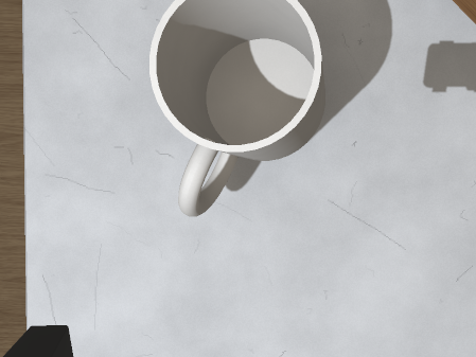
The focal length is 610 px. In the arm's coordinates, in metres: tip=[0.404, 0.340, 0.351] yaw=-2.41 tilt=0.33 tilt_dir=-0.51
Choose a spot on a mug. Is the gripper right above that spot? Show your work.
Mug: at (236, 81)
Going straight down, the gripper lands at: (335, 226)
Error right in the picture ≈ -0.056 m
Error up in the picture ≈ 0.086 m
Picture right, in the arm's axes = (cos(yaw), sin(yaw)) = (cos(-2.41), sin(-2.41)) = (-0.744, -0.668)
Picture up, in the arm's axes = (-sin(yaw), cos(yaw)) = (0.668, -0.744)
Move = error right × picture right + error up × picture up = -0.056 × (-0.744, -0.668) + 0.086 × (0.668, -0.744) = (0.099, -0.027) m
New position = tip + move = (0.404, 0.340) + (0.099, -0.027) = (0.503, 0.313) m
Length of the move = √(0.099² + (-0.027)²) = 0.103 m
Lined up (within 0.02 m)? 0.103 ≥ 0.02, so no
